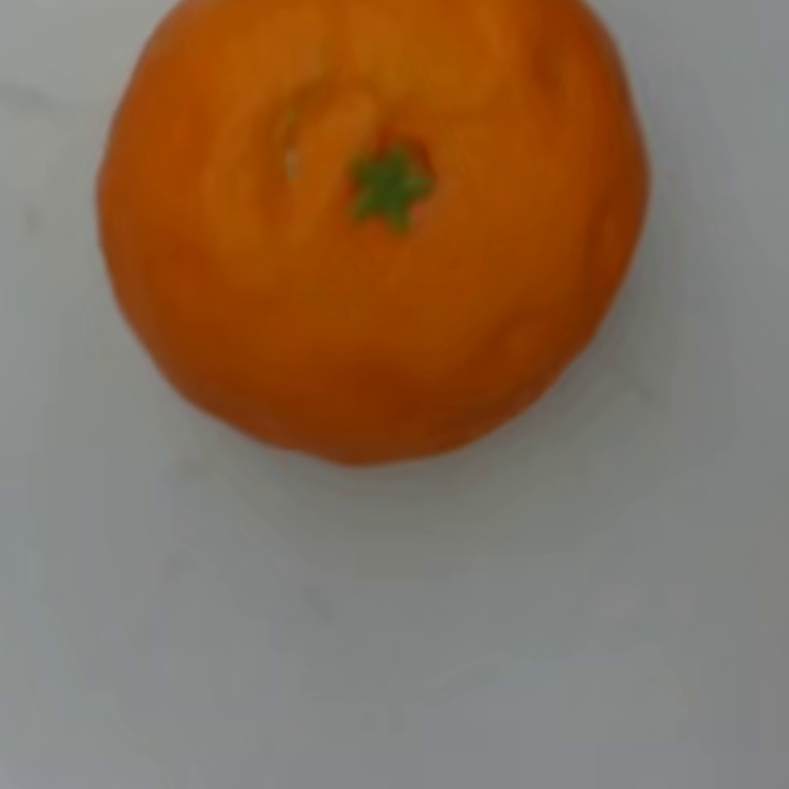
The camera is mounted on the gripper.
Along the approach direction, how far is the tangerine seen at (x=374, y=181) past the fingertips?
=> 48mm
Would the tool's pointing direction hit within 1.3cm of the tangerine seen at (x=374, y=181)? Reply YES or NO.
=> NO
